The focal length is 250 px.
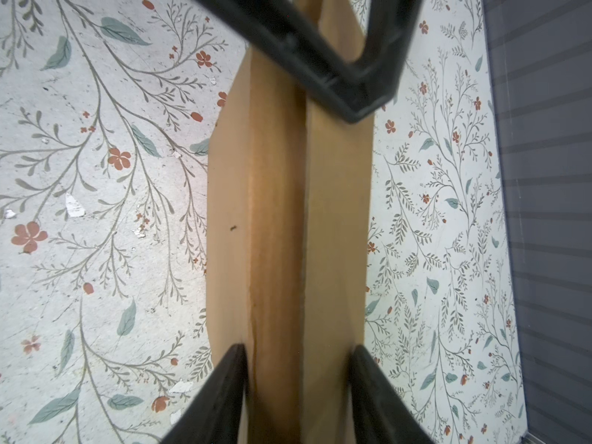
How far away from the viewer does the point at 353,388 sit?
9.0 cm

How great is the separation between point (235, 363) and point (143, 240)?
16.2 cm

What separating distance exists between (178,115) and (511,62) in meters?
0.518

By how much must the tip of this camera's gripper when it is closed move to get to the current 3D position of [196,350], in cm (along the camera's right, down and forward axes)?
(-9.0, 5.7, 12.8)

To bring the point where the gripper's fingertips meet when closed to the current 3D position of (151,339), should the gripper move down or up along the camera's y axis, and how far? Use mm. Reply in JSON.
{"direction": "down", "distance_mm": 41}

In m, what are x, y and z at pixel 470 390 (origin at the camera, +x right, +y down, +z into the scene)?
(0.289, 0.260, 0.410)

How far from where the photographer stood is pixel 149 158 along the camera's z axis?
0.201 m

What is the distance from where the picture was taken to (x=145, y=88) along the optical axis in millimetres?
197

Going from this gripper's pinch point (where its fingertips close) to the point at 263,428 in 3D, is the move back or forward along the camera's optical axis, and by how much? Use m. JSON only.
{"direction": "back", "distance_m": 0.020}

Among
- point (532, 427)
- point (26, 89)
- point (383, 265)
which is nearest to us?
point (26, 89)

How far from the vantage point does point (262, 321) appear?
0.237 ft

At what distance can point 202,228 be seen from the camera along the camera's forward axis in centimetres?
22.0

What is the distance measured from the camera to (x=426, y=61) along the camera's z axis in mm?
329

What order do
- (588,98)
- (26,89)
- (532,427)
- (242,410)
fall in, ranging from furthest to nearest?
1. (532,427)
2. (588,98)
3. (26,89)
4. (242,410)

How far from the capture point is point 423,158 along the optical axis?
0.335 meters

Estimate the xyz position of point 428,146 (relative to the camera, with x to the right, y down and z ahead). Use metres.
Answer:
(0.183, -0.097, 0.338)

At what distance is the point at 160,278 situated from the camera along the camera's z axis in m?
0.208

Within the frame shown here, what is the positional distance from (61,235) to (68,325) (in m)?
0.061

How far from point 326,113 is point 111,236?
19.9 centimetres

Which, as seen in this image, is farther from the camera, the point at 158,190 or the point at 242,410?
the point at 158,190

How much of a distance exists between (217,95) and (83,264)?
16.3 centimetres

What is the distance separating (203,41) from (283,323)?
0.235m

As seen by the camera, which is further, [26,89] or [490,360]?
[490,360]

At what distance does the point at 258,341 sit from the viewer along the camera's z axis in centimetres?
7.3

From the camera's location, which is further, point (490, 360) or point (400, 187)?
point (490, 360)

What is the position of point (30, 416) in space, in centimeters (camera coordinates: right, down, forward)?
(-18.5, 12.7, 17.9)

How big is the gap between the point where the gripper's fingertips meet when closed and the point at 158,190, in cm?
17.4
